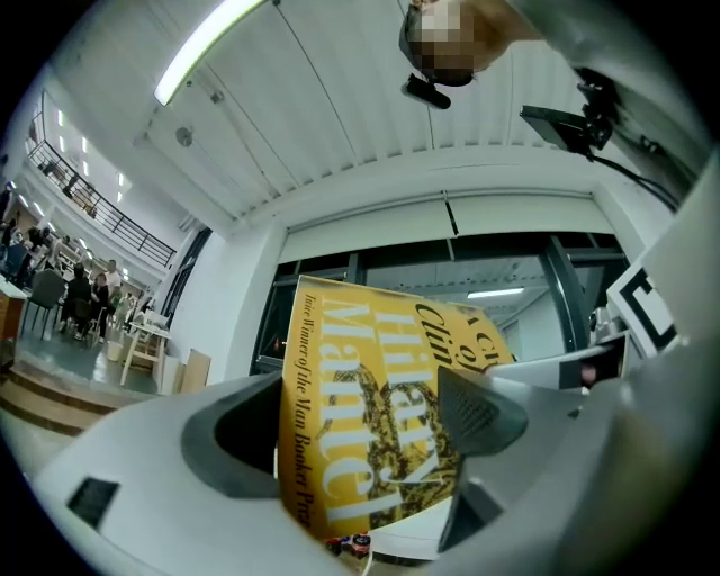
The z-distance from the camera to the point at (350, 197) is 4.8 ft.
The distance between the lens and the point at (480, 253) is 4.2 ft.
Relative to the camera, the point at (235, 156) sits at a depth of 4.1 ft.
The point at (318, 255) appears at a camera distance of 4.9 ft.
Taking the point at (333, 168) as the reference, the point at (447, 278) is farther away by 5.6 ft.
